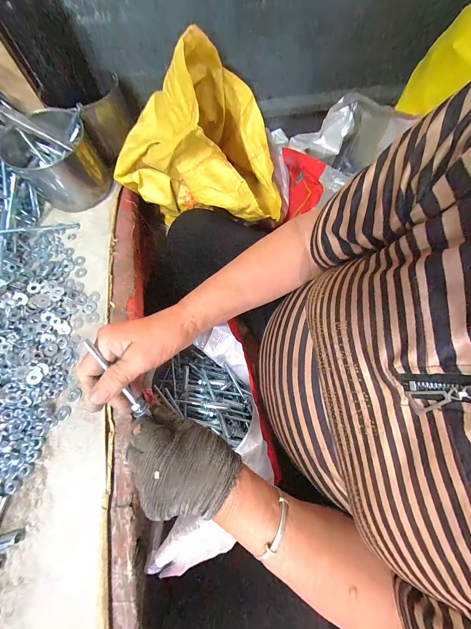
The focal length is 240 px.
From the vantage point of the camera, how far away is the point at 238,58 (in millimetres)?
541

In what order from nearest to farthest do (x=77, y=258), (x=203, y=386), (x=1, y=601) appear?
1. (x=1, y=601)
2. (x=77, y=258)
3. (x=203, y=386)

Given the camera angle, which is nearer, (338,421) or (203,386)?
(338,421)

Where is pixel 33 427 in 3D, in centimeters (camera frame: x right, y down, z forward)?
(-26.3, 14.7, 30.7)

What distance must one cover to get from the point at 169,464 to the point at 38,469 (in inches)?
8.45

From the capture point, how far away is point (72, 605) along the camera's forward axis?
246 millimetres

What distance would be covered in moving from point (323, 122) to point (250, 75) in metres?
0.215

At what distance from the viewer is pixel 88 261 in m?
0.402

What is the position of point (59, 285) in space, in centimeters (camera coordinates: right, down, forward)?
(-28.2, -4.6, 37.8)

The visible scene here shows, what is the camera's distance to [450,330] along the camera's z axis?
0.472 feet

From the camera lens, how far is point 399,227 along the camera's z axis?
0.600 ft

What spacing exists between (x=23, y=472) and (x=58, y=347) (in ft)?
0.515

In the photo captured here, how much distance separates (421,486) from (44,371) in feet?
1.402

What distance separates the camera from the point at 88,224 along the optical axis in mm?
425

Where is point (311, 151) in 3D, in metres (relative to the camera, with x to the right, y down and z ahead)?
(0.200, -0.428, 0.618)

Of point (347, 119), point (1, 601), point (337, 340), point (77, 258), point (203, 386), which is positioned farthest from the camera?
point (347, 119)

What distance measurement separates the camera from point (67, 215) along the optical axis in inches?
16.87

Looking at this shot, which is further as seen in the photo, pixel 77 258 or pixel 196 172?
pixel 77 258

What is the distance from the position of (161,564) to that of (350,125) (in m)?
0.904

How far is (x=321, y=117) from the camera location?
0.584 metres

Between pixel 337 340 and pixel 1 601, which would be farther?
pixel 1 601

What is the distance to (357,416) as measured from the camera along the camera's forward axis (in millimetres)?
193

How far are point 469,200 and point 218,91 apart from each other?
0.449 meters
